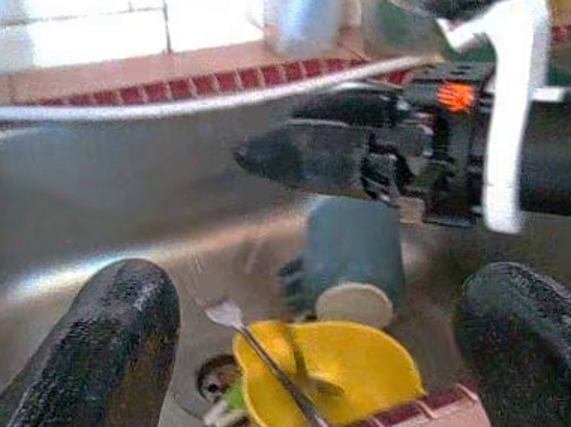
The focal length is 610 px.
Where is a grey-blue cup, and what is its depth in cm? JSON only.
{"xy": [348, 271], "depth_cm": 43.8}
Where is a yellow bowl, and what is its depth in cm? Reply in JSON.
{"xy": [354, 355], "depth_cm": 39.8}
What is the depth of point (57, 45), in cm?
48.4
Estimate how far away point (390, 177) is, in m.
0.228
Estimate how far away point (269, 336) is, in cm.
40.7
